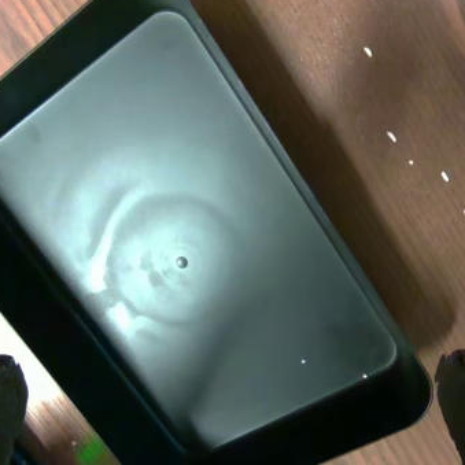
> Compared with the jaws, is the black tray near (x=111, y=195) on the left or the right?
Left.
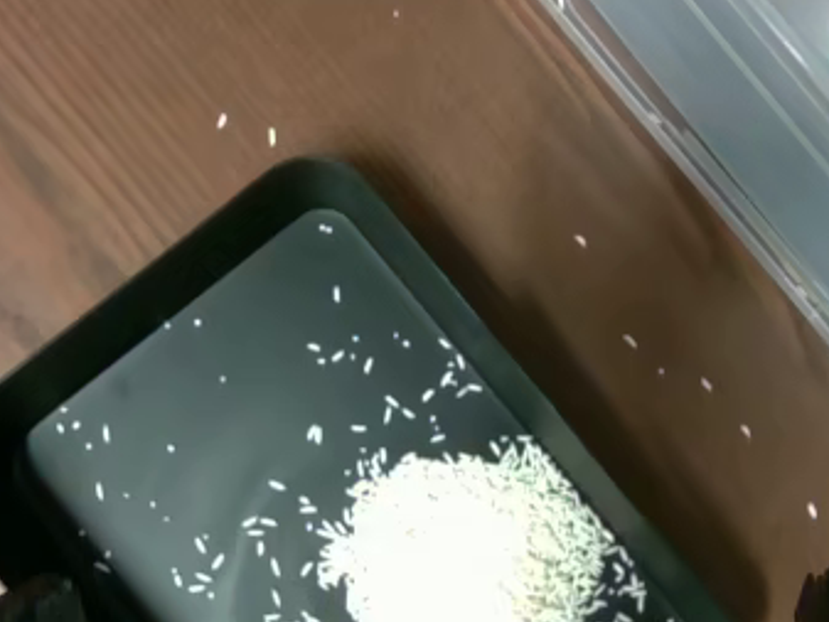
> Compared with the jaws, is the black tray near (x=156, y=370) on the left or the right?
Left.
